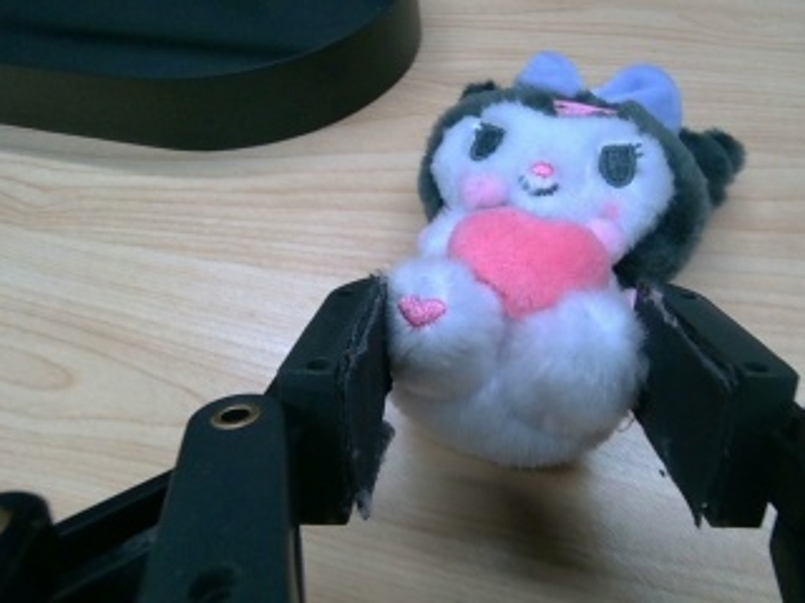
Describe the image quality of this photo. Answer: soft, slightly blurry, low resolution
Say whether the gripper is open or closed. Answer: open, jaws around a plush toy
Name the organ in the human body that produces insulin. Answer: The pancreas produces insulin.
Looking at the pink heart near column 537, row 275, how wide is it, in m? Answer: 0.021 m
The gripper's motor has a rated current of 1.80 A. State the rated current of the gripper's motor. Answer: The gripper's motor has a rated current of 1.80 A.
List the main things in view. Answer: plush toy, black gripper, wood-grain surface, dark rounded object
